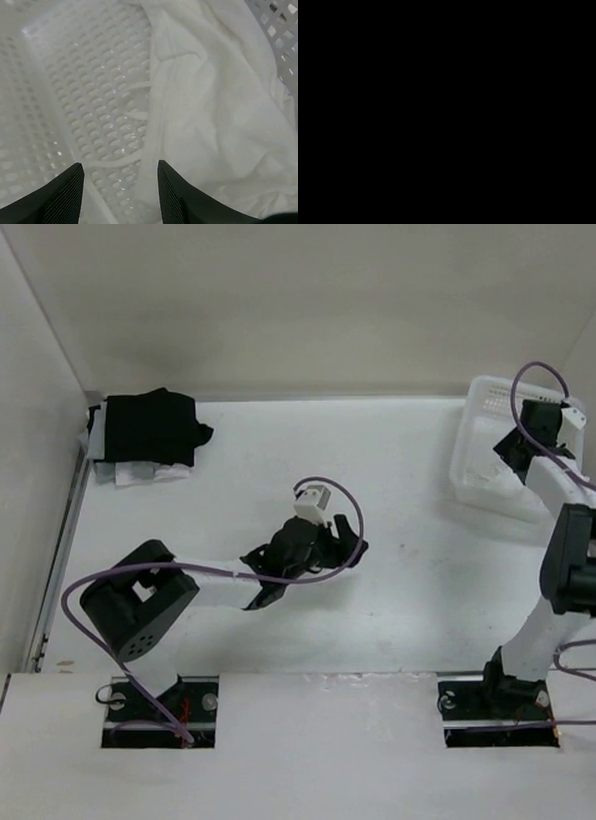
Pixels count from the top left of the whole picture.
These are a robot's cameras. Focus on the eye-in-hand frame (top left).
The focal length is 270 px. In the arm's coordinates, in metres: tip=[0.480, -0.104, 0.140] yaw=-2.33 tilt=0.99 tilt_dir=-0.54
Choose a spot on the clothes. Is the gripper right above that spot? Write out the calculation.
Clothes: pixel (219, 96)
Going straight down, the gripper lands at: (160, 161)
Gap right in the image ≈ 0.054 m
Gap up in the image ≈ 0.054 m
Image right, in the arm's axes = (cos(yaw), sin(yaw)) = (cos(-2.33), sin(-2.33)) = (-0.688, -0.725)
Image up, in the arm's axes = (-sin(yaw), cos(yaw)) = (0.725, -0.688)
Move = gap right × image right + gap up × image up = 0.054 × (-0.688, -0.725) + 0.054 × (0.725, -0.688) = (0.002, -0.076) m
Target = tip + move = (0.480, -0.104) + (0.002, -0.076) = (0.482, -0.180) m
Distance to move = √(0.002² + (-0.076)²) = 0.076 m
Lined up (within 0.02 m)? 0.076 ≥ 0.02, so no
